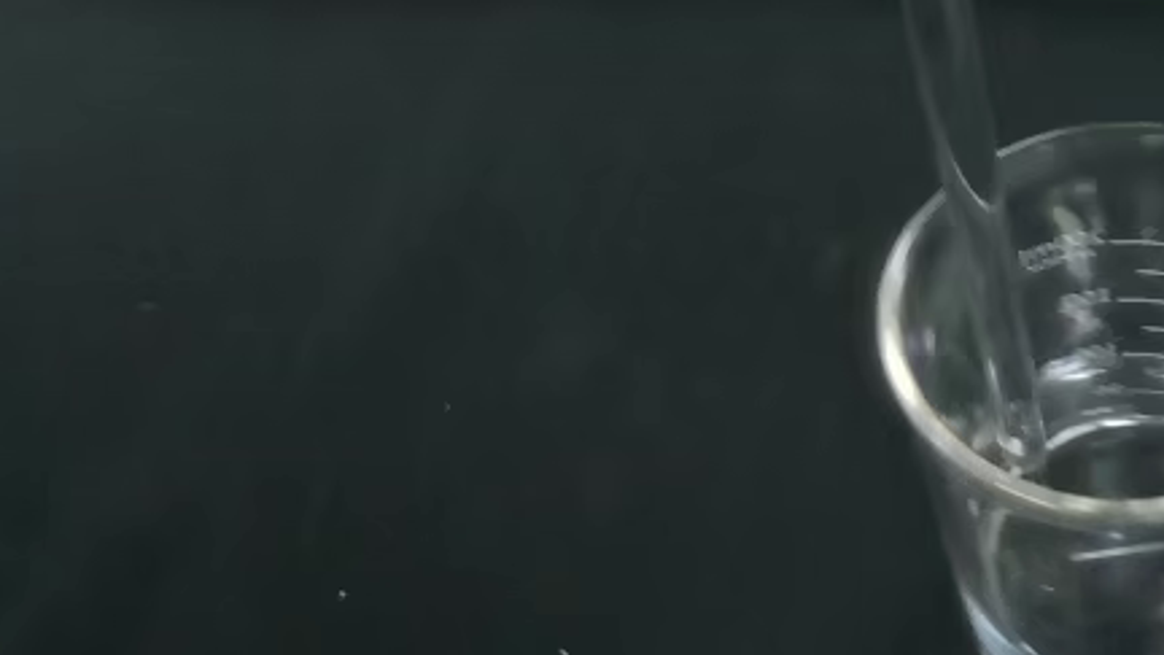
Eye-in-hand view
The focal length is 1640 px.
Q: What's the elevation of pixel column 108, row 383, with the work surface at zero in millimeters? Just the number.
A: 0
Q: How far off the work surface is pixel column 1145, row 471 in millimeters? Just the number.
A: 19
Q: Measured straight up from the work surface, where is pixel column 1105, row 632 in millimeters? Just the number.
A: 51
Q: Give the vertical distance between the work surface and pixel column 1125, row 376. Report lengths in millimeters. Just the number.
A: 39
